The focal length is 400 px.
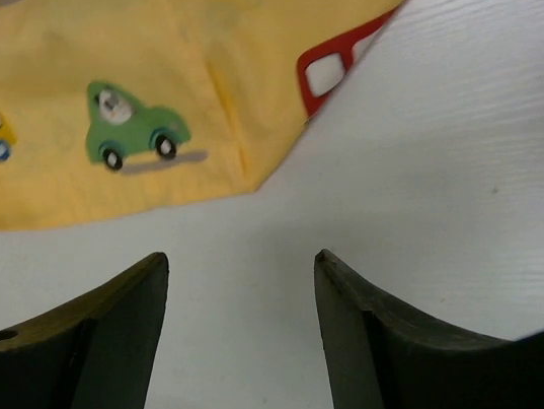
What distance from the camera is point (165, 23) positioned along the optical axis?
0.695 feet

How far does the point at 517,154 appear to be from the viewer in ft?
0.612

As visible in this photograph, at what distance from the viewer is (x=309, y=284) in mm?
244

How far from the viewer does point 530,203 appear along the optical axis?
0.190m

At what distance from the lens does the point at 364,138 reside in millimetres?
208

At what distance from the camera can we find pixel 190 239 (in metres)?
0.266

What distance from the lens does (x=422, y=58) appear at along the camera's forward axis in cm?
18.9

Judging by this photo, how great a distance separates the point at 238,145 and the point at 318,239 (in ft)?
0.232

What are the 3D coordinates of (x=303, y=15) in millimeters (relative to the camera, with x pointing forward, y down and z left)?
(198, -93, -15)

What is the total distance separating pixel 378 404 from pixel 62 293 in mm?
329

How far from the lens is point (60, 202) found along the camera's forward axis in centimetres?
29.9

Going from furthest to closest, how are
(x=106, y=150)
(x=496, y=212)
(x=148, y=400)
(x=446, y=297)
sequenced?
(x=148, y=400) > (x=106, y=150) > (x=446, y=297) > (x=496, y=212)

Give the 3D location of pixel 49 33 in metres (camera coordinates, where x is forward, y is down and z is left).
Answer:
(0.225, -0.098, 0.129)

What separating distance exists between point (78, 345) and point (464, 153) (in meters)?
0.183

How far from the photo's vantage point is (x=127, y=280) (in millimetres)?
110

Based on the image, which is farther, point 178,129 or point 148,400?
point 148,400

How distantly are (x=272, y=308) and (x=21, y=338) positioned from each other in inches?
7.78

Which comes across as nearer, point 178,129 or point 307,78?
point 307,78

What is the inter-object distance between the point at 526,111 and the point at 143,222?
0.756 ft

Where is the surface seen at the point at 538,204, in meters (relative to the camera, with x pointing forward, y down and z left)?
(0.189, 0.000, -0.123)

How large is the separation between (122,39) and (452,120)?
17.9 cm

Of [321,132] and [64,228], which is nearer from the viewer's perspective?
[321,132]

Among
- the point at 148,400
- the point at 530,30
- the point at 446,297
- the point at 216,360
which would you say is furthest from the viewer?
the point at 148,400
